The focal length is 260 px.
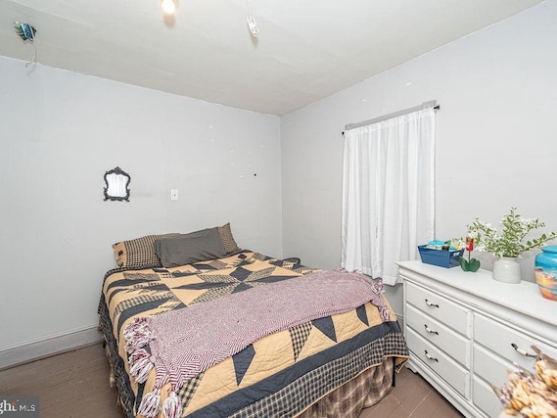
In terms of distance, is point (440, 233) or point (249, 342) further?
point (440, 233)

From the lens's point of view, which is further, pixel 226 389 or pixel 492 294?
pixel 492 294

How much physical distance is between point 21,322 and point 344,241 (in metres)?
2.98

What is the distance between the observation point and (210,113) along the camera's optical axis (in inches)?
123

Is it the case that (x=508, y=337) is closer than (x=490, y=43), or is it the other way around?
(x=508, y=337)

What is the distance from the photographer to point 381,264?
8.08ft

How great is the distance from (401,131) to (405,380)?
6.33 feet

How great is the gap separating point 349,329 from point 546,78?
1.86m

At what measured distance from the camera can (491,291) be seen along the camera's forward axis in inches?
52.2

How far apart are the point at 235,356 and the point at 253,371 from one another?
10 centimetres

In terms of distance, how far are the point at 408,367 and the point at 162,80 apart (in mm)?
3271

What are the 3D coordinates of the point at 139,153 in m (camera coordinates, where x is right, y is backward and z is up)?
(-1.43, -2.70, 0.58)

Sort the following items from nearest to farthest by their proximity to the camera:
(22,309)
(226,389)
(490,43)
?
(226,389), (490,43), (22,309)

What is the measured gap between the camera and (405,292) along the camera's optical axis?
184 centimetres

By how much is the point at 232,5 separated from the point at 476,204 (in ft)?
6.78

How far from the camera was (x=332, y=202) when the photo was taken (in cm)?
299

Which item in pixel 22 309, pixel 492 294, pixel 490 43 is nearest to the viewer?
pixel 492 294

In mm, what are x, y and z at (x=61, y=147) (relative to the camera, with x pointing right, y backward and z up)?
(-1919, -2336, 546)

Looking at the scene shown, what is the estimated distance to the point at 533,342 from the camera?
1.09 metres

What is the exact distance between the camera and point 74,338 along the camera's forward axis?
238 centimetres

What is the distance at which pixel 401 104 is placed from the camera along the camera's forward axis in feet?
7.33

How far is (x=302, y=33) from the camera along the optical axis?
180cm

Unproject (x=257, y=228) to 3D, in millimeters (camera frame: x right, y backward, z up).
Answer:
(-276, -3573, -271)
